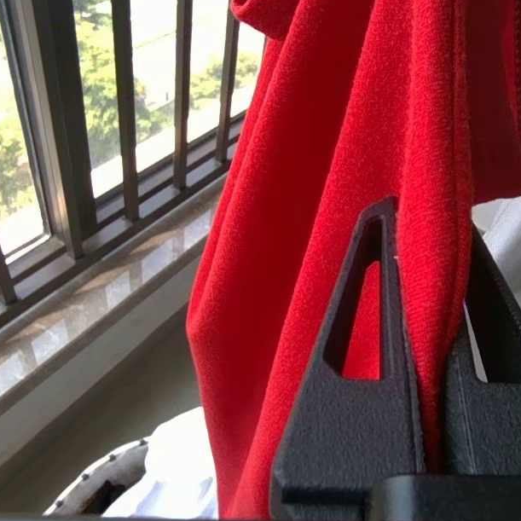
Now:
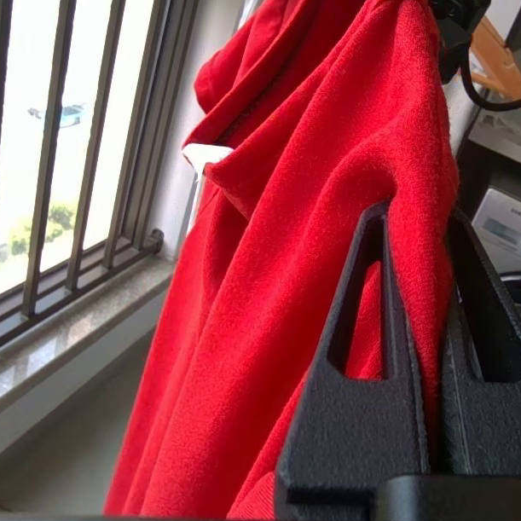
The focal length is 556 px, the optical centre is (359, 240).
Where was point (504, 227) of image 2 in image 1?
out of view
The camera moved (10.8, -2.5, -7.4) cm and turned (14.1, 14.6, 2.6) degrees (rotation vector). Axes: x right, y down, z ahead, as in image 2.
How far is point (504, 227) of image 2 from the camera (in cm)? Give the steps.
Match in image 1: out of view, so can't triangulate
Depth by eye ≈ 148.3 cm
